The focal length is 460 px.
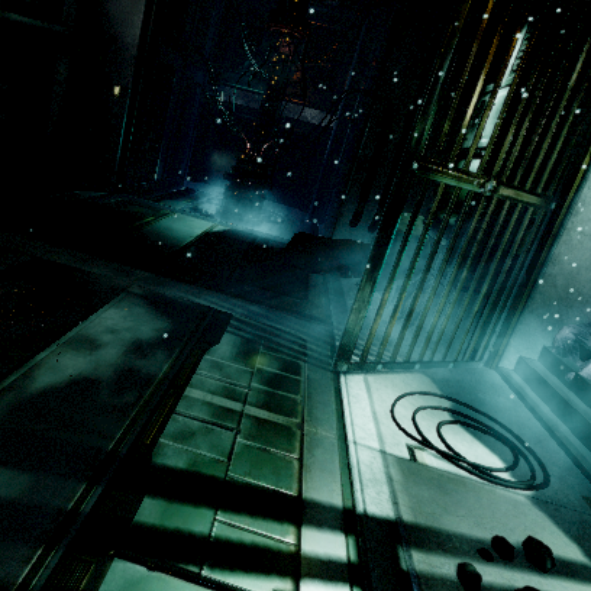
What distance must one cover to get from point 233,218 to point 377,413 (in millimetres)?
6036

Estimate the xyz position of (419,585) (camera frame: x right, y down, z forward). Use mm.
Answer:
(451, 1084, 1862)

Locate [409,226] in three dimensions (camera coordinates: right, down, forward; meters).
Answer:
(0.73, -0.47, 3.15)

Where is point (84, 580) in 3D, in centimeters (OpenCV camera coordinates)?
(-66, 88, 141)

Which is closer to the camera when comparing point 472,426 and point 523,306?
point 472,426

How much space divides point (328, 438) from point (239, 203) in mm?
6436

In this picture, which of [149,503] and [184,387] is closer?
[149,503]

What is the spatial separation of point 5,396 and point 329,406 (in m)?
1.79

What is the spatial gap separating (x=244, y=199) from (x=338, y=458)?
6.59 meters

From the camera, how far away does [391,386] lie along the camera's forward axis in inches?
137

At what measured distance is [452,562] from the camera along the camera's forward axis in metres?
2.03

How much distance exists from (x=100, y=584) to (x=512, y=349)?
394 centimetres

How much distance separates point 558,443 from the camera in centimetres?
339

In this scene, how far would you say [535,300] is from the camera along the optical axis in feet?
14.1

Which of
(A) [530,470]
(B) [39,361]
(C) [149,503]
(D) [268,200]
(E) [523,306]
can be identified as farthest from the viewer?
(D) [268,200]

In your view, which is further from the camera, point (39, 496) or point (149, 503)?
point (149, 503)

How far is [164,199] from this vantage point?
8.96m

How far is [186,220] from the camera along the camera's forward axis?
22.3 ft

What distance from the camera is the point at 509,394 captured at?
4.01 m

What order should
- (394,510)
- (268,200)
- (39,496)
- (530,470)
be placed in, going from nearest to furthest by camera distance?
(39,496) < (394,510) < (530,470) < (268,200)

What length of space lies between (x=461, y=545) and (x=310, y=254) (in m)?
4.23

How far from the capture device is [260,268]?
5476mm

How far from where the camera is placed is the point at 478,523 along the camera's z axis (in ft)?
7.64
